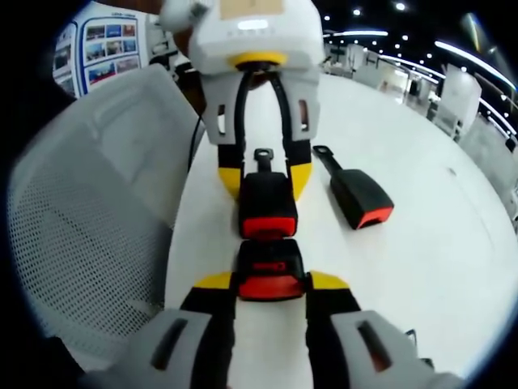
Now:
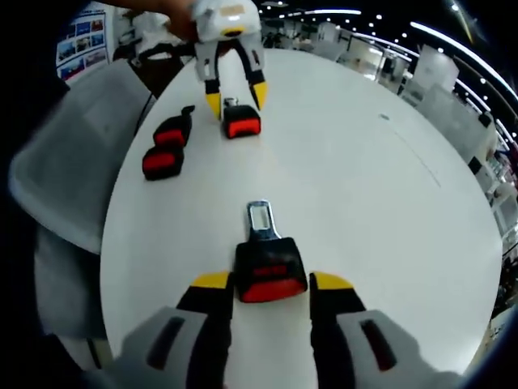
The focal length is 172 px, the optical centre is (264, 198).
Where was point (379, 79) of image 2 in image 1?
[406, 103]
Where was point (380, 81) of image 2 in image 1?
[407, 105]
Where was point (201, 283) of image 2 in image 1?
on the gripper
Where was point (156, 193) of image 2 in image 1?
[262, 325]
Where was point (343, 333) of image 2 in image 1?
on the gripper
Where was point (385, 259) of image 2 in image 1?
out of view
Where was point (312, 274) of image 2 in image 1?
on the gripper
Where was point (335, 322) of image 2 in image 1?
on the gripper
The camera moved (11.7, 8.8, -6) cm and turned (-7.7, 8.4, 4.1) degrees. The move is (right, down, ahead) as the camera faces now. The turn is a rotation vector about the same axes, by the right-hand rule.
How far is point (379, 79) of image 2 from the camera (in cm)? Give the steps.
Match in image 1: (406, 103)
Lens distortion: too large to triangulate
Depth by eye: about 330.6 cm
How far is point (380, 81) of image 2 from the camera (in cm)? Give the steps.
Match in image 1: (407, 105)
Lens distortion: too large to triangulate
Depth by eye: about 331.5 cm
